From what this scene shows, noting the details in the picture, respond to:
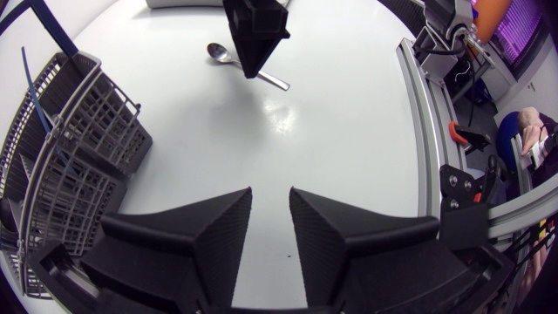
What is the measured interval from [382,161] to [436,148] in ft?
0.254

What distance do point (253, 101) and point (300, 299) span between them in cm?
21.8

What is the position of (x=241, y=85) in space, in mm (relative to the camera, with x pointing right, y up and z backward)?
(-36, 71, -238)

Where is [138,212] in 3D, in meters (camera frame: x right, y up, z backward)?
(-0.135, -0.071, -0.160)

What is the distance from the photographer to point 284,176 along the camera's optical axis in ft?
0.628

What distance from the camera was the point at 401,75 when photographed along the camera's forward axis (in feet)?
0.941

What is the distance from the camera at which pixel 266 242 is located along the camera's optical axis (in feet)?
0.534

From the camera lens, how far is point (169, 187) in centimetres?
17.6

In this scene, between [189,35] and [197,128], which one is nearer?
[197,128]

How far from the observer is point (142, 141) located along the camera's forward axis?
0.176 meters

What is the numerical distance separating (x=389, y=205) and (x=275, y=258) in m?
0.135

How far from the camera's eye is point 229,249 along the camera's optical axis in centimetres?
6.8

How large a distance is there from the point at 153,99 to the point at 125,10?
0.433m

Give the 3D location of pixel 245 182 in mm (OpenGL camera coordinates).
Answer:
(-24, -39, -186)

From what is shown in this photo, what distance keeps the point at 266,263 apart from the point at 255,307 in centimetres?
4.7

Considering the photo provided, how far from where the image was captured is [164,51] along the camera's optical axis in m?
0.263

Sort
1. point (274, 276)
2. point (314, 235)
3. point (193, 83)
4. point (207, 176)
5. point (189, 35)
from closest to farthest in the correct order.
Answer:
point (314, 235) < point (274, 276) < point (207, 176) < point (193, 83) < point (189, 35)

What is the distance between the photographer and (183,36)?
28.1 cm

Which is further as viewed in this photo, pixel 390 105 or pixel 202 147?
pixel 390 105

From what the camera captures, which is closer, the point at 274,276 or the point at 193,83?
the point at 274,276

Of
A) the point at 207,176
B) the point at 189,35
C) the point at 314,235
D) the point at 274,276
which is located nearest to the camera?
the point at 314,235

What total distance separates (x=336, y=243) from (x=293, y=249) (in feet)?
0.456

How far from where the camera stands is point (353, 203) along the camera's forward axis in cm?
18.4
